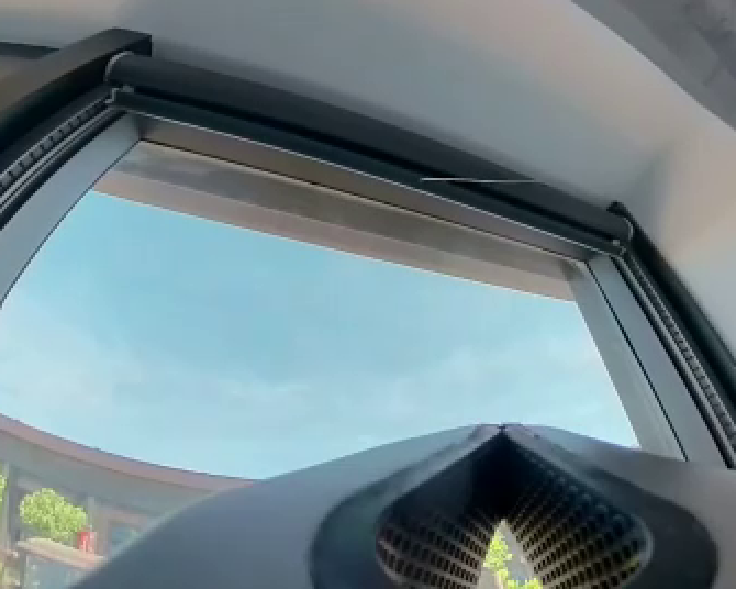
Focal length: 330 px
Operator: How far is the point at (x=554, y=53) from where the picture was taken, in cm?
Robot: about 35 cm
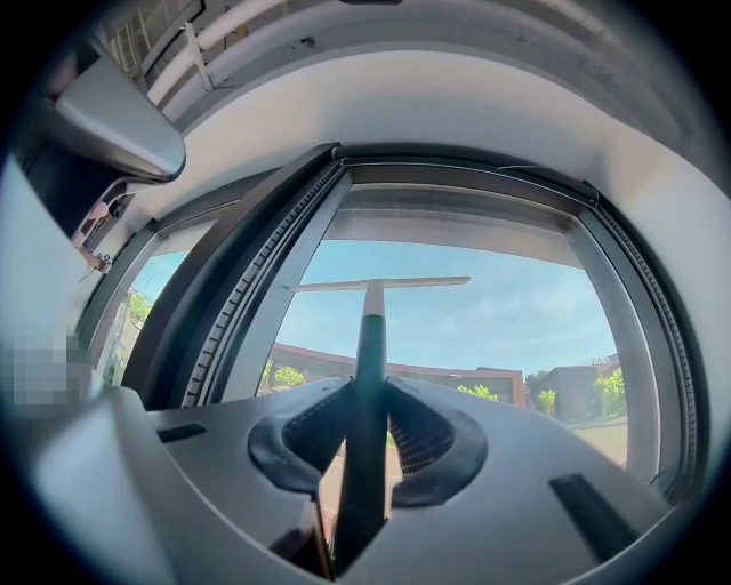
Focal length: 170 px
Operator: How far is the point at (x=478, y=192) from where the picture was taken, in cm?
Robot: about 41 cm
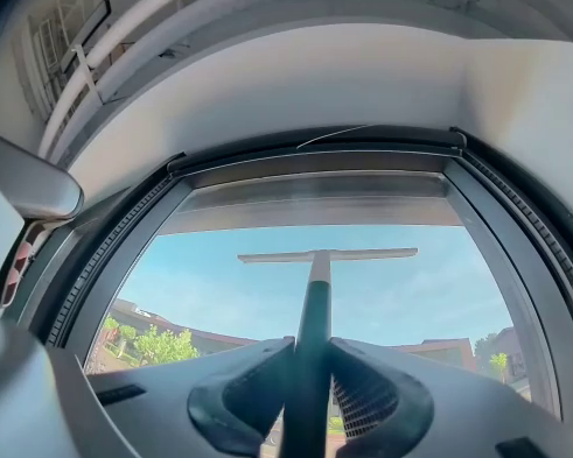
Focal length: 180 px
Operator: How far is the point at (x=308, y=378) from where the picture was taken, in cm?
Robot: about 8 cm
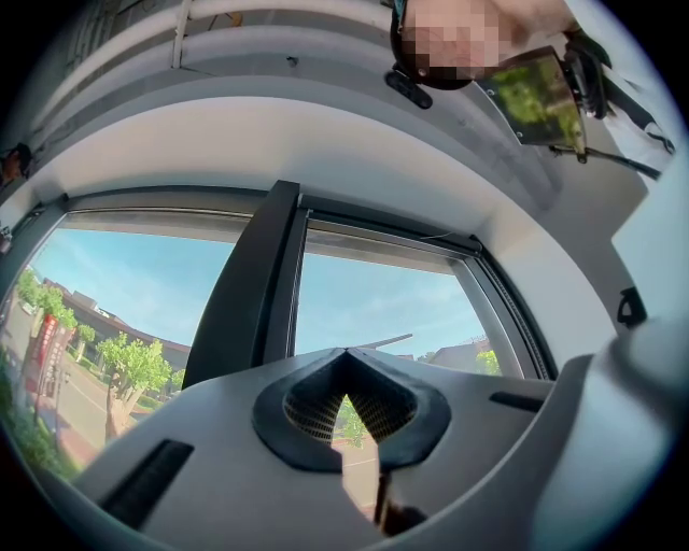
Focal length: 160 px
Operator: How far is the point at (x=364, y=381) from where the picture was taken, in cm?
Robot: about 9 cm
